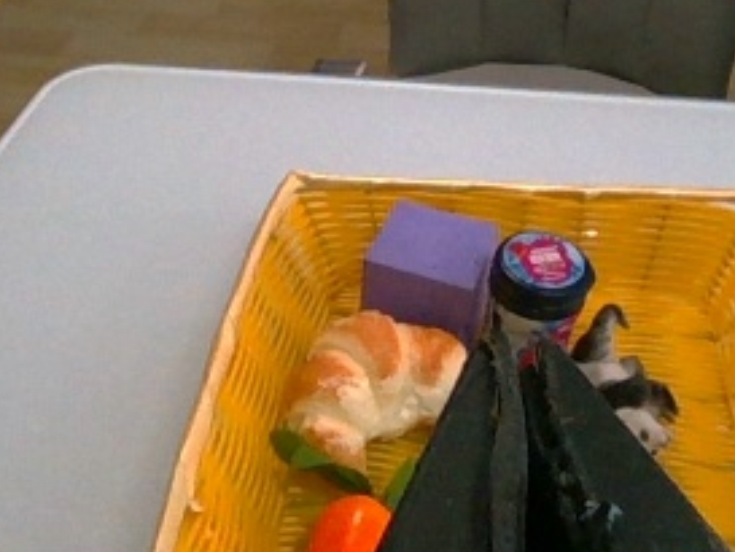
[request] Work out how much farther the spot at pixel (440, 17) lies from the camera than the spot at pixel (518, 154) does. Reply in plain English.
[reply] The distance from the camera to the spot at pixel (440, 17) minus the distance to the spot at pixel (518, 154) comes out to 510 mm.
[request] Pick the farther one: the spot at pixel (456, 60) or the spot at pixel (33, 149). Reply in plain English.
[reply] Comparing the spot at pixel (33, 149) and the spot at pixel (456, 60), the more distant object is the spot at pixel (456, 60).
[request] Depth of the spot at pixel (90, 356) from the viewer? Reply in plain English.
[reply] The photo places the spot at pixel (90, 356) at a depth of 616 mm.
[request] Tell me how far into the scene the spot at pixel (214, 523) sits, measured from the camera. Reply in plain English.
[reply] The z-distance from the camera to the spot at pixel (214, 523) is 443 mm.
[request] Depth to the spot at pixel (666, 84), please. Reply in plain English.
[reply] The depth of the spot at pixel (666, 84) is 1245 mm.
